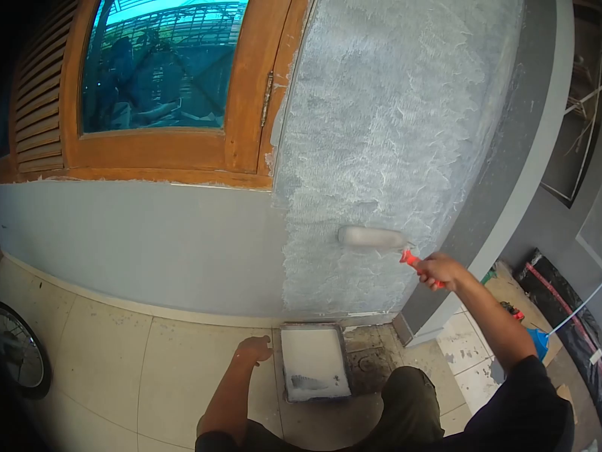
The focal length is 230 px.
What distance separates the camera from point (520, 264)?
1568 mm

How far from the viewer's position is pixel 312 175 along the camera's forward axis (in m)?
0.60

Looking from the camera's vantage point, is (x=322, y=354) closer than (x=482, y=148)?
No

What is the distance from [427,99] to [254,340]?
0.80 m

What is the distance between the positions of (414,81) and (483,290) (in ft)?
1.70

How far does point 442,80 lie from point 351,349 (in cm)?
108.7

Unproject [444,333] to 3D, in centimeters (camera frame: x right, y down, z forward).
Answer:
(80.0, 63.1, 103.6)

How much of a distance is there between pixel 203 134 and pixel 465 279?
2.164ft

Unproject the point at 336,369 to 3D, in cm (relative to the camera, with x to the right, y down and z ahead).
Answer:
(12.9, 59.6, 82.1)

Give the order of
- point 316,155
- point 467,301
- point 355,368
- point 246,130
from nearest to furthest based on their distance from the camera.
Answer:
1. point 467,301
2. point 246,130
3. point 316,155
4. point 355,368

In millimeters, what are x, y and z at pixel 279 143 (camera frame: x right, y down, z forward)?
(-58, -203, 546)

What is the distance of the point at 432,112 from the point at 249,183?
1.768 ft

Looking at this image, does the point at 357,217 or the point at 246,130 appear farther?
the point at 357,217

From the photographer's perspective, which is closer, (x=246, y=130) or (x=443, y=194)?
(x=246, y=130)

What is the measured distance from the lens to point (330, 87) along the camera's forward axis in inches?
18.35

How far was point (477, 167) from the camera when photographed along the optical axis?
603mm

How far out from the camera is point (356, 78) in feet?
1.49

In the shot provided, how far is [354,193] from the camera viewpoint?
0.64 meters

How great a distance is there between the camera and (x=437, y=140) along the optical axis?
0.55 m

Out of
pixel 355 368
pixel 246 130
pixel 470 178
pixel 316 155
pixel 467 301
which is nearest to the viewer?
pixel 467 301

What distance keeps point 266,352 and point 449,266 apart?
1.600ft

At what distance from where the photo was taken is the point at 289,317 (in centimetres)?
96.1

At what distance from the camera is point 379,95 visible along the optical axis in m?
0.48
